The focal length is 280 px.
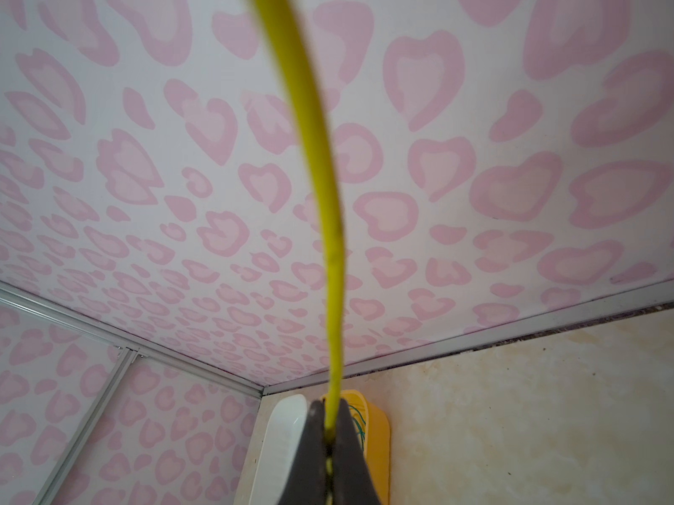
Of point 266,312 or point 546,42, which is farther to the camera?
point 266,312

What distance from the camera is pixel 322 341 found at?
1.917 feet

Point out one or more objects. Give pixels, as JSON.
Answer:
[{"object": "yellow cable", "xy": [333, 262]}]

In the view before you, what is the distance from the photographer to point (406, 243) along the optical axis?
34.2 centimetres

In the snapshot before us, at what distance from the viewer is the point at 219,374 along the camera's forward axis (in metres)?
0.862

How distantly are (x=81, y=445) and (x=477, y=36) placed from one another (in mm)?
965

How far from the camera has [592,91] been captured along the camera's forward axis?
0.668 ft

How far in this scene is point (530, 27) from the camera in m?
0.185

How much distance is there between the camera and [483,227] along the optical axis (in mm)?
306

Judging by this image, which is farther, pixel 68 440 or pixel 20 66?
pixel 68 440

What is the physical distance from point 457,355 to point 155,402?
0.792m

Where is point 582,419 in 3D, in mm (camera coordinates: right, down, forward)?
(251, 161, 298)

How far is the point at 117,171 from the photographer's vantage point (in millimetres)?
343

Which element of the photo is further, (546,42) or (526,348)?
(526,348)

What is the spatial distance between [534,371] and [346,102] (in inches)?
14.19

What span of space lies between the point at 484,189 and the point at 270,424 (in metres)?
0.630

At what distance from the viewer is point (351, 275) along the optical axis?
0.407 m

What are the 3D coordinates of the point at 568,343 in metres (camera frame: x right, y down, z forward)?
(0.269, 0.100, 0.340)
